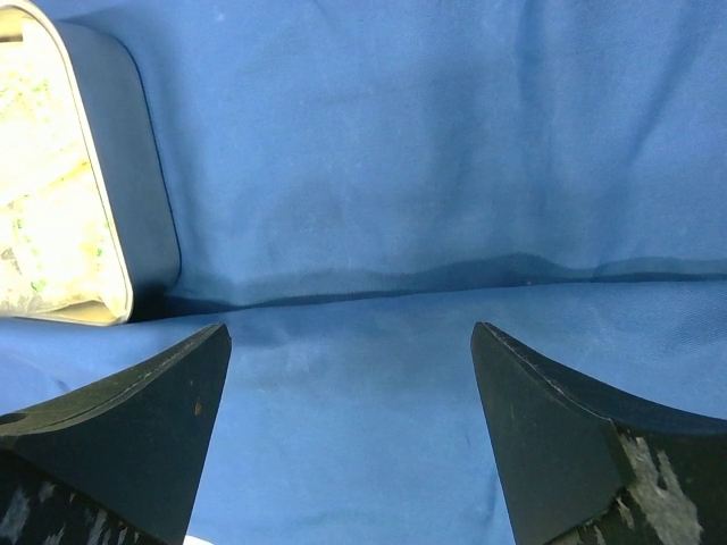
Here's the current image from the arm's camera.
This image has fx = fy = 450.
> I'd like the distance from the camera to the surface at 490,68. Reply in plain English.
17.4 centimeters, roughly.
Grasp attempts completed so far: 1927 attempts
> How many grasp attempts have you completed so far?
1927 attempts
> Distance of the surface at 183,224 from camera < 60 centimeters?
Yes.
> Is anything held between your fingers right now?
No, there is nothing held between my fingers.
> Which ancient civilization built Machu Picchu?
The Inca
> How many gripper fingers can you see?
I can see two gripper fingers.
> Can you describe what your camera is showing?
A rumpled blue cloth covers the view, with part of a pale-lined container at the upper left and two dark gripper fingers at the bottom.
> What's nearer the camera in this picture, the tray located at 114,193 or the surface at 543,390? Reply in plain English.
Closer: the surface at 543,390
